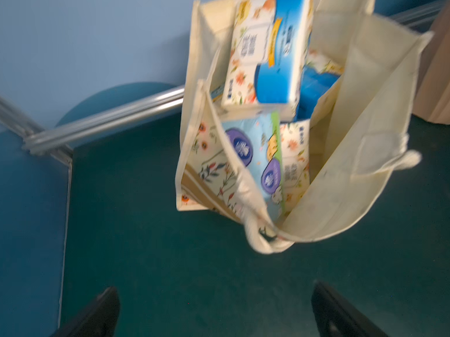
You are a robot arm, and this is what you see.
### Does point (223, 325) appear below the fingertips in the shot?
yes

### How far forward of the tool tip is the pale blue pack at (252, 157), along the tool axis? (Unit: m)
0.128 m

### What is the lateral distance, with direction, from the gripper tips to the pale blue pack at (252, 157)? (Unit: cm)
right by 4.1 cm

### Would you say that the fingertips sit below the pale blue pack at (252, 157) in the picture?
yes

